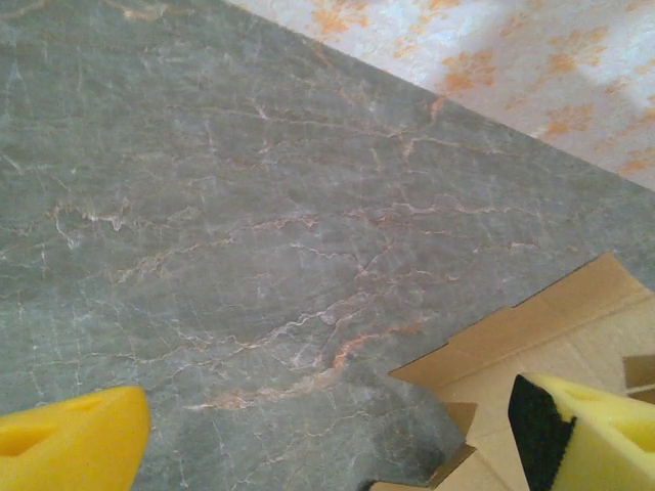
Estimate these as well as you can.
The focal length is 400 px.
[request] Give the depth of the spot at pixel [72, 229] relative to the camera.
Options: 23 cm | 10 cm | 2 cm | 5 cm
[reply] 23 cm
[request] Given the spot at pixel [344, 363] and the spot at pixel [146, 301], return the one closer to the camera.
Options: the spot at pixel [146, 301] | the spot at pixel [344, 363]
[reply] the spot at pixel [146, 301]
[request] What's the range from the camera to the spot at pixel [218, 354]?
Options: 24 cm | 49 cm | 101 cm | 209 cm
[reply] 24 cm
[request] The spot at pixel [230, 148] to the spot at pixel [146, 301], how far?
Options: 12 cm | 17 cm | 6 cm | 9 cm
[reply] 12 cm
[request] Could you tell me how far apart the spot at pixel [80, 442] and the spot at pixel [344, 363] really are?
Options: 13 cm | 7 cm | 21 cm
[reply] 21 cm
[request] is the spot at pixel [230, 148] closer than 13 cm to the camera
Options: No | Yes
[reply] No
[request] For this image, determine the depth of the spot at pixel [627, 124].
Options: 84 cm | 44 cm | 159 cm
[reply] 44 cm
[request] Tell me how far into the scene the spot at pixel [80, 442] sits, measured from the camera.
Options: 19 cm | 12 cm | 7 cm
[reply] 7 cm
